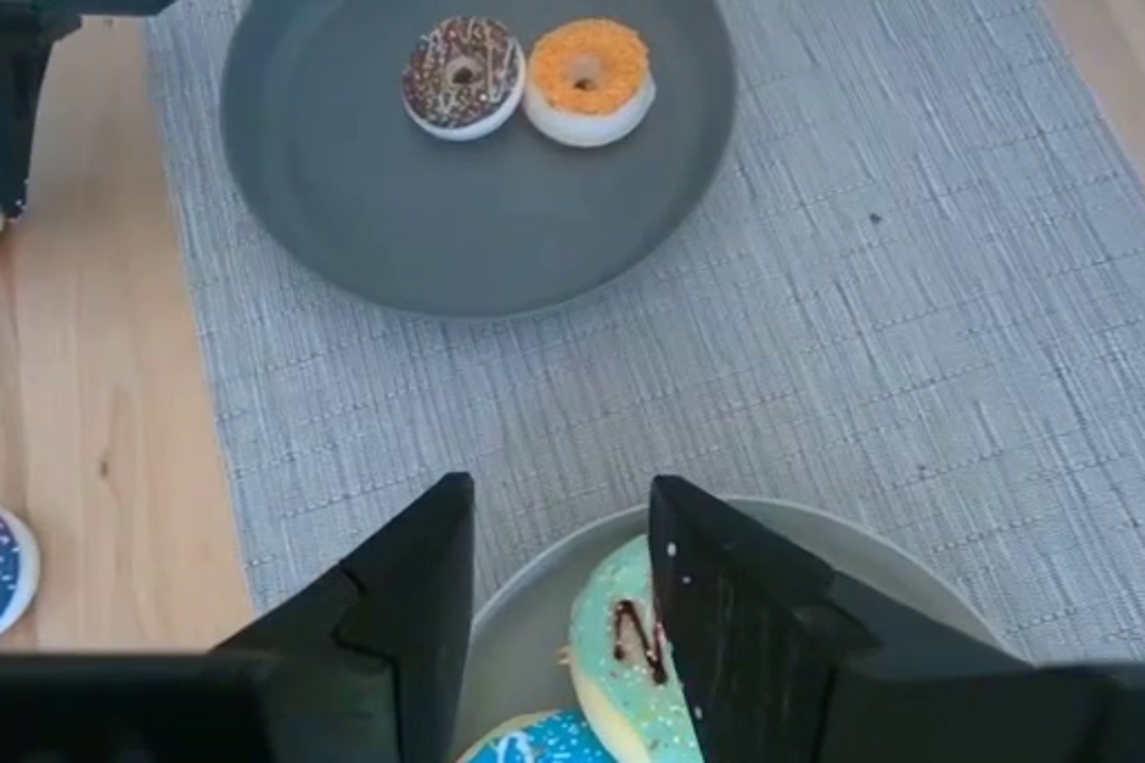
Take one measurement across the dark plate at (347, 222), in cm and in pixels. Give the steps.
Physical span ~ 18.6 cm
Opposite edges: (226, 157), (721, 157)
Span in the image = 721 - 226 = 495 px
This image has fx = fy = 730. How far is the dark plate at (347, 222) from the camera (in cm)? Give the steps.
Depth = focal length * physical span / span in the image = 730 * 18.6 / 495 = 27.4 cm
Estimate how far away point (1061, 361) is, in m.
0.257
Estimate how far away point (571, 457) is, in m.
0.257
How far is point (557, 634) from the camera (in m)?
0.232
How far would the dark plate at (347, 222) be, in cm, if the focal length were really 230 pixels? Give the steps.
Depth = focal length * physical span / span in the image = 230 * 18.6 / 495 = 8.6 cm
